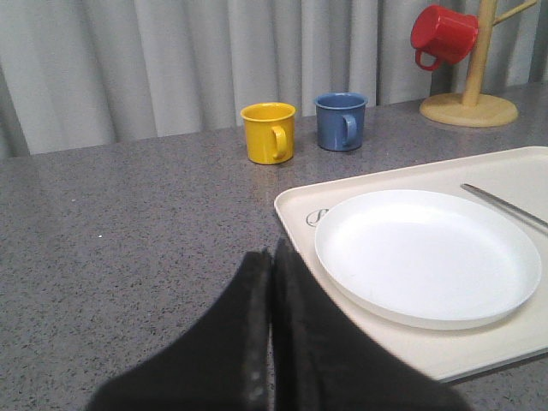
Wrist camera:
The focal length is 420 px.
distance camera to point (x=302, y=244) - 413 mm
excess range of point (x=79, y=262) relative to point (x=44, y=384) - 120 mm
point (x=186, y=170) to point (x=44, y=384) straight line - 338 mm
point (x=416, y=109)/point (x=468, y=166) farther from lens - Point (x=416, y=109)
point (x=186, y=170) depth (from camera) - 587 mm
